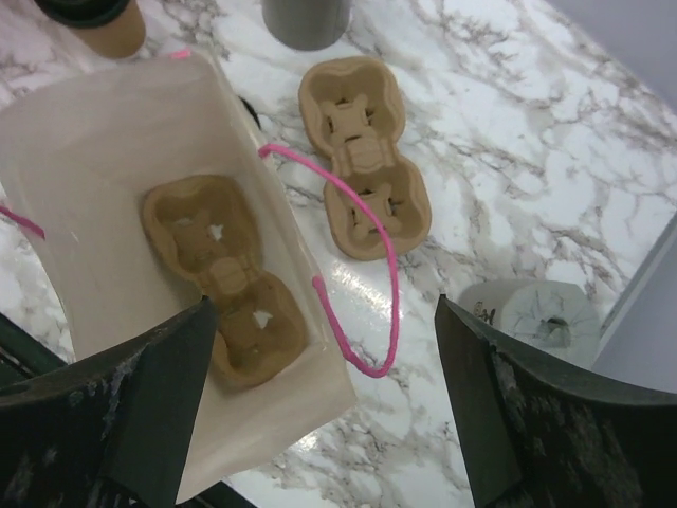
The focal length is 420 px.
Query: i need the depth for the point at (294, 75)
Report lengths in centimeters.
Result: Around 49.5 centimeters.
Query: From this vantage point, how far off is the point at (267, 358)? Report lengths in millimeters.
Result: 419 millimeters.
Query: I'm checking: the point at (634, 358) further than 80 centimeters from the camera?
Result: no
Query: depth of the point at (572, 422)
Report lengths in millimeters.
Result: I'd estimate 63 millimeters.
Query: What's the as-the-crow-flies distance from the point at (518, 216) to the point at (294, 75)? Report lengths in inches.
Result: 12.7 inches or so.
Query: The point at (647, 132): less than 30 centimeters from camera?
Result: no
